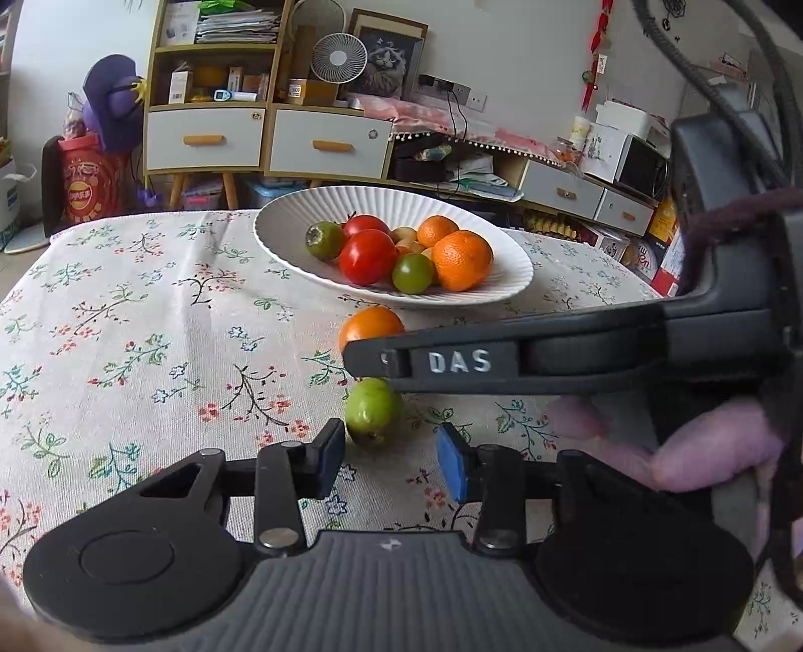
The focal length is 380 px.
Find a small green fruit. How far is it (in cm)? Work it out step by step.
Location: (373, 412)
Endpoints: (347, 399), (392, 423)
Apparent size = √((392 - 347)² + (423 - 399)²) = 51 px
Actual size ≈ 2.2 cm
Distance = focal length · actual size / apparent size = 380 · 2.2 / 51 = 16.4 cm
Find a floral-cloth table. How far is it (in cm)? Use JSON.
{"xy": [126, 321], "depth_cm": 19.6}
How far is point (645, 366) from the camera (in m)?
0.071
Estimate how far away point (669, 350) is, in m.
0.071
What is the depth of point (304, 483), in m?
0.101
